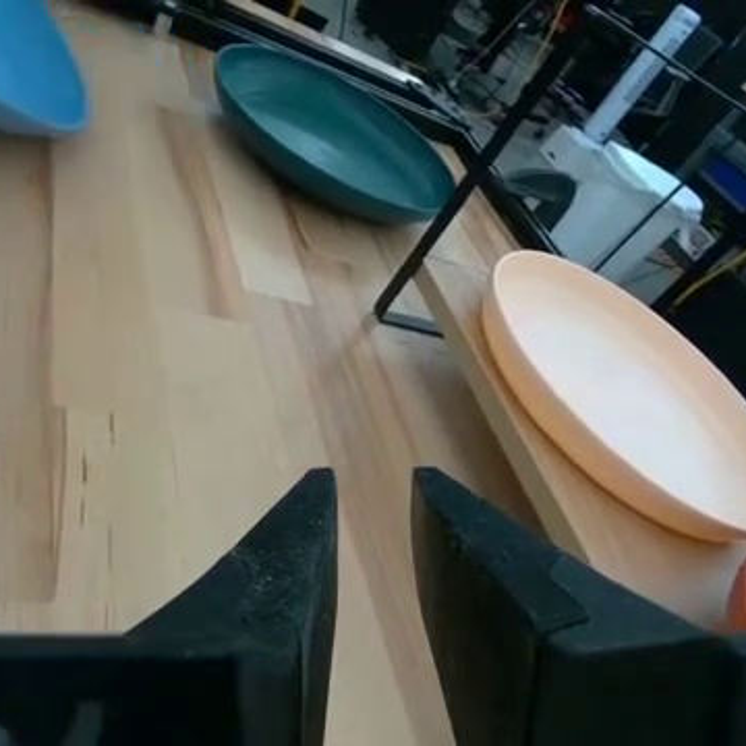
- After mirroring the image top-to-bottom, is the orange plate near x=626, y=396 on the right or left side? Return JSON.
- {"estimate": "right"}
- Splitting the photo down the middle, which half would be wrong to throw away if the black post near x=562, y=50 is needed, right or left? Return JSON.
- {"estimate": "right"}
